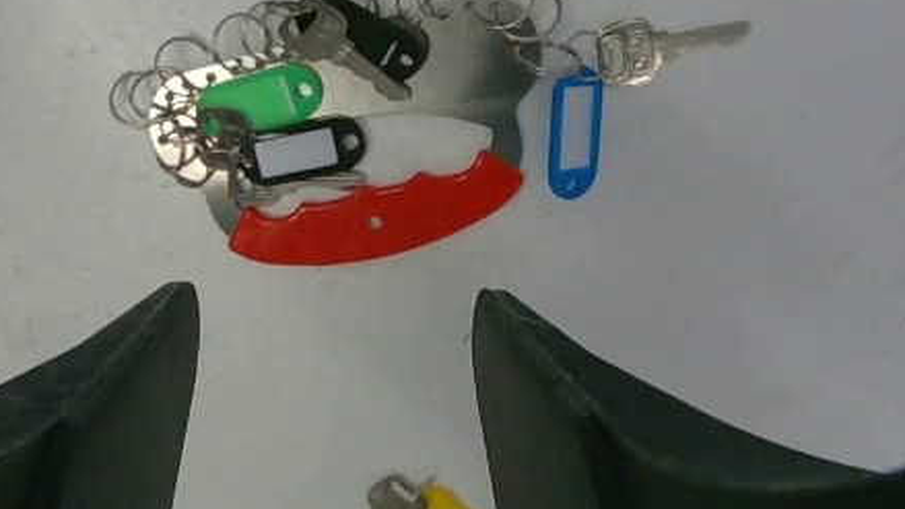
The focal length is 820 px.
1. If the robot grabbed the green-capped key seen at (279,97) when it meant to grab the blue-capped key seen at (576,93), did it err to the right or left?
left
2. Reading the image from right to left, which do you come to first, the blue-capped key seen at (576,93) or the green-capped key seen at (279,97)?
the blue-capped key
